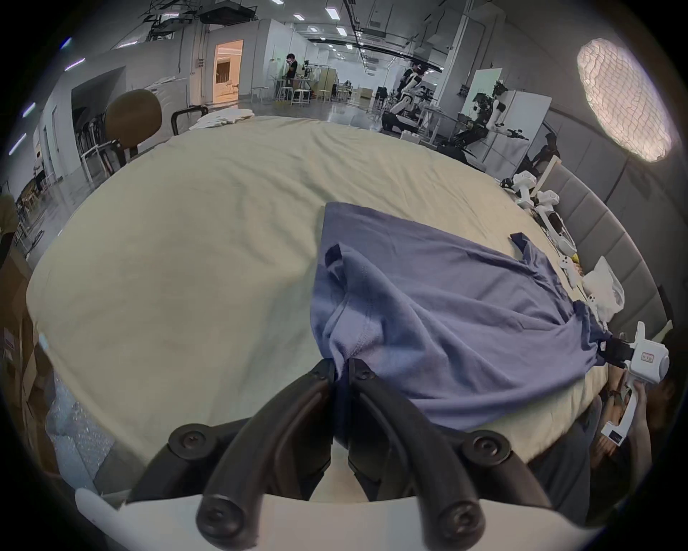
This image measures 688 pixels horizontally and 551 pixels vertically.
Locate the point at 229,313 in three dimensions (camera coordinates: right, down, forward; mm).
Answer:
(-110, 36, 174)

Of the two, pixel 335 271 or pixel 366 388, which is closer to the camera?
pixel 366 388

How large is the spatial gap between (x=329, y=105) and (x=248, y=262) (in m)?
6.106

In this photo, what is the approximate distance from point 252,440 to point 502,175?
11.388 ft

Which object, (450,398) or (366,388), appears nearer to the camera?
(366,388)

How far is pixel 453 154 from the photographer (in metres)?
2.016

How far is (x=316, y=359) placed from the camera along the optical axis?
0.167 metres

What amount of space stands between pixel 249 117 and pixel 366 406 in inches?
43.69

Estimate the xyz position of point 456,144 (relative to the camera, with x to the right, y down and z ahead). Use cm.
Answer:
(147.0, -173.1, 203.6)

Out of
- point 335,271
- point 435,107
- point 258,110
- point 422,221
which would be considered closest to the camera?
point 335,271

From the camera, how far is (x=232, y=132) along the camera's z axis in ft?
1.716

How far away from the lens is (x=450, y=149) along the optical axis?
2.023m

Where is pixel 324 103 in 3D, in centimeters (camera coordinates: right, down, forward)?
(-57.0, -486.2, 434.9)

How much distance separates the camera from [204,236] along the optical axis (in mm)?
225

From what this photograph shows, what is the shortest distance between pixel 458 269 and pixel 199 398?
33.2 cm

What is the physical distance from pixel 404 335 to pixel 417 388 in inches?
1.77

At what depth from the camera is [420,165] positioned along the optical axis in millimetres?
568

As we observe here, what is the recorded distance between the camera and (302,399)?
0.225 ft

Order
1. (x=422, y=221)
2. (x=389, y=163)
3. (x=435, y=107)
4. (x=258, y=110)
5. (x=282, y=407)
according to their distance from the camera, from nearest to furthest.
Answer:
(x=282, y=407), (x=422, y=221), (x=389, y=163), (x=435, y=107), (x=258, y=110)

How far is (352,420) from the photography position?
3.01 inches

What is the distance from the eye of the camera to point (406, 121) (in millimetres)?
2877

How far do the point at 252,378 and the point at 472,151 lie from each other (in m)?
4.556

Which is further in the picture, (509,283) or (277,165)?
(277,165)
